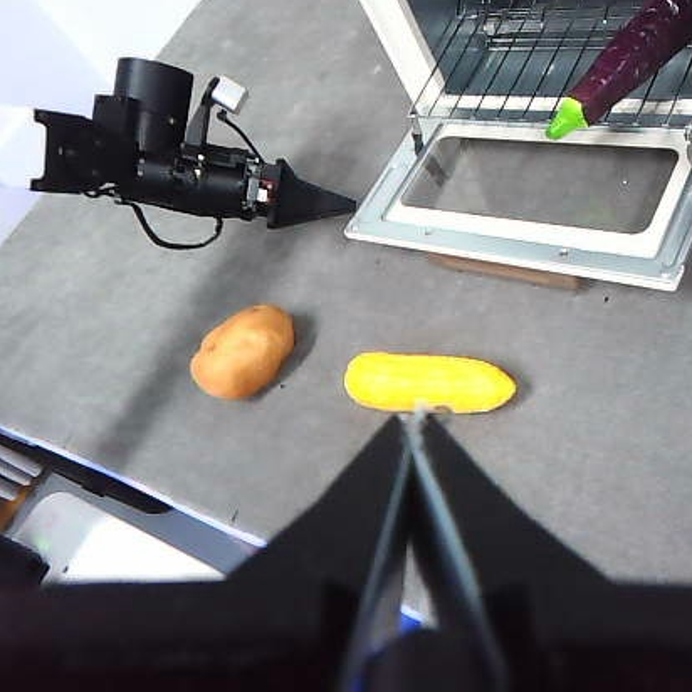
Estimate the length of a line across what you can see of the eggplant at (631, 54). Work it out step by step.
Real size ≈ 4.2 cm
Opposite edges: (612, 37), (655, 75)
Size in pixels = sqrt((655 - 612)^2 + (75 - 37)^2) = 57 px
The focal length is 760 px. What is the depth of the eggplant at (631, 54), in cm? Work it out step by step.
Distance from the camera = focal length * real size / size in pixels = 760 * 4.2 / 57 = 56.0 cm
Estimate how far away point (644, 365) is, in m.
0.529
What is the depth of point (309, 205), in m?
0.715
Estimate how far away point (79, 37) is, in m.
1.506
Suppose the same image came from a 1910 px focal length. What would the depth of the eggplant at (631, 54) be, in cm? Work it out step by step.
Distance from the camera = focal length * real size / size in pixels = 1910 * 4.2 / 57 = 140.7 cm
